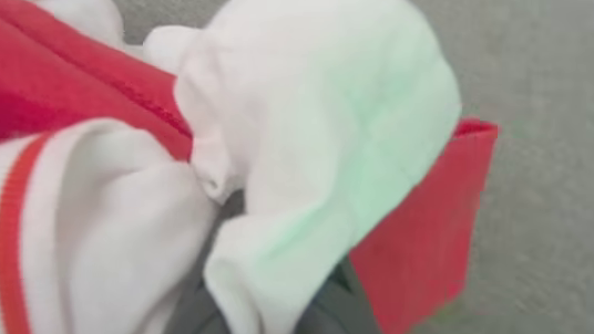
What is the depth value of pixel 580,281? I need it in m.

about 0.204 meters

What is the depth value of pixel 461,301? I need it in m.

about 0.196 meters

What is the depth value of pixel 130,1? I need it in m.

about 0.231 meters

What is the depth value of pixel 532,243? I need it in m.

about 0.208 meters

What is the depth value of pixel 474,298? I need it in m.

about 0.197 meters

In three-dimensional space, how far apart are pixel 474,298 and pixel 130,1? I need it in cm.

about 18.1 centimeters

